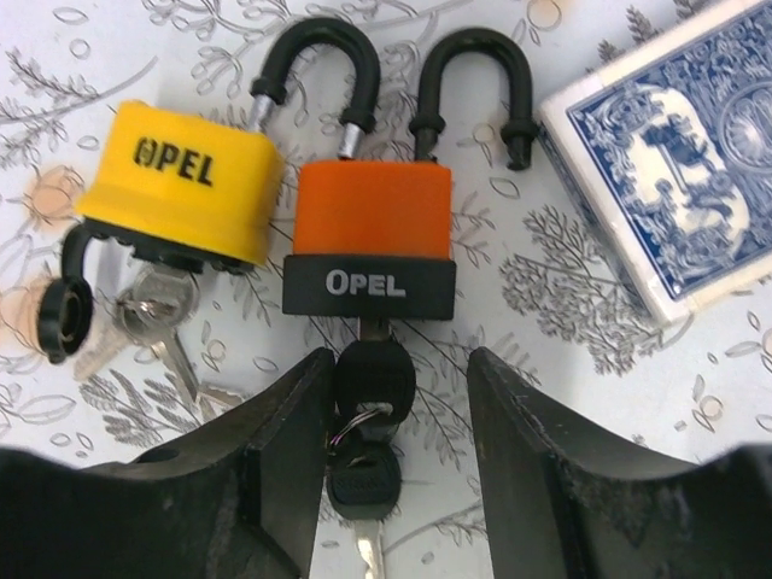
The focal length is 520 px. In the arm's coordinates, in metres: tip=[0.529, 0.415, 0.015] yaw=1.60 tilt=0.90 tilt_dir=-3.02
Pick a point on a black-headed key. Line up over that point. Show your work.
Black-headed key: pixel (375, 376)
Going straight down, the gripper lands at: (401, 359)
Error right in the picture ≈ -0.005 m
Error up in the picture ≈ -0.004 m
Picture right, in the arm's axes = (cos(yaw), sin(yaw)) = (cos(1.60), sin(1.60)) = (-0.029, 1.000)
Picture up, in the arm's axes = (-sin(yaw), cos(yaw)) = (-1.000, -0.029)
Move = error right × picture right + error up × picture up = -0.005 × (-0.029, 1.000) + (-0.004) × (-1.000, -0.029) = (0.004, -0.005) m
Target = tip + move = (0.529, 0.415) + (0.004, -0.005) = (0.533, 0.410) m
Length of the move = √(0.004² + (-0.005)²) = 0.006 m
Lined up before the move (within 0.02 m)? 0.006 < 0.02, so yes
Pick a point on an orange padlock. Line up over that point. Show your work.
Orange padlock: pixel (373, 229)
Going straight down, the gripper lands at: (401, 359)
Error right in the picture ≈ -0.005 m
Error up in the picture ≈ 0.035 m
Picture right, in the arm's axes = (cos(yaw), sin(yaw)) = (cos(1.60), sin(1.60)) = (-0.029, 1.000)
Picture up, in the arm's axes = (-sin(yaw), cos(yaw)) = (-1.000, -0.029)
Move = error right × picture right + error up × picture up = -0.005 × (-0.029, 1.000) + 0.035 × (-1.000, -0.029) = (-0.035, -0.006) m
Target = tip + move = (0.529, 0.415) + (-0.035, -0.006) = (0.494, 0.409) m
Length of the move = √((-0.035)² + (-0.006)²) = 0.036 m
Lined up before the move (within 0.02 m)? 0.036 ≥ 0.02, so no
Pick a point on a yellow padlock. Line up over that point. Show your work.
Yellow padlock: pixel (179, 182)
Going straight down, the gripper lands at: (401, 359)
Error right in the picture ≈ -0.055 m
Error up in the picture ≈ 0.048 m
Picture right, in the arm's axes = (cos(yaw), sin(yaw)) = (cos(1.60), sin(1.60)) = (-0.029, 1.000)
Picture up, in the arm's axes = (-sin(yaw), cos(yaw)) = (-1.000, -0.029)
Move = error right × picture right + error up × picture up = -0.055 × (-0.029, 1.000) + 0.048 × (-1.000, -0.029) = (-0.046, -0.056) m
Target = tip + move = (0.529, 0.415) + (-0.046, -0.056) = (0.483, 0.359) m
Length of the move = √((-0.046)² + (-0.056)²) = 0.072 m
Lined up before the move (within 0.02 m)? 0.072 ≥ 0.02, so no
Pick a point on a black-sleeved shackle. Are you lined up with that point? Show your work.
Black-sleeved shackle: pixel (474, 37)
Going straight down, the gripper lands at: (401, 359)
Error right in the picture ≈ 0.022 m
Error up in the picture ≈ 0.090 m
Picture right, in the arm's axes = (cos(yaw), sin(yaw)) = (cos(1.60), sin(1.60)) = (-0.029, 1.000)
Picture up, in the arm's axes = (-sin(yaw), cos(yaw)) = (-1.000, -0.029)
Move = error right × picture right + error up × picture up = 0.022 × (-0.029, 1.000) + 0.090 × (-1.000, -0.029) = (-0.091, 0.019) m
Target = tip + move = (0.529, 0.415) + (-0.091, 0.019) = (0.438, 0.434) m
Length of the move = √((-0.091)² + 0.019²) = 0.093 m
Lined up (within 0.02 m)? 0.093 ≥ 0.02, so no
